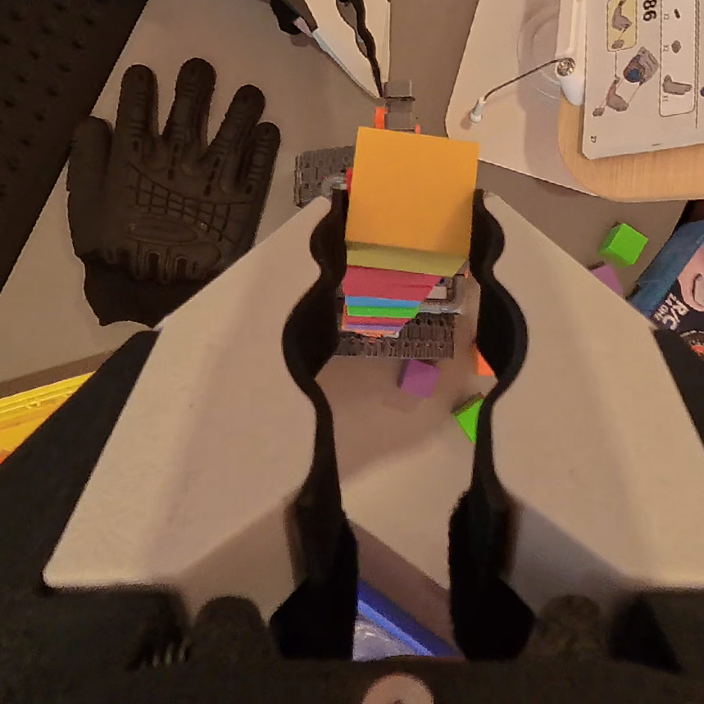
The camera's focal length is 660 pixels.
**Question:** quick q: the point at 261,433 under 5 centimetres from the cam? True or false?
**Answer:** false

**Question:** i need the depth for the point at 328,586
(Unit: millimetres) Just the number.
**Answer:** 468

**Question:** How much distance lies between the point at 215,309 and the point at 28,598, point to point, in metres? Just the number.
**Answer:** 0.044

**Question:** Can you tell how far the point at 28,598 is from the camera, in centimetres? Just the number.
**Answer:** 6.7

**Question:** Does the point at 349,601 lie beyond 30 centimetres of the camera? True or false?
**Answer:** true

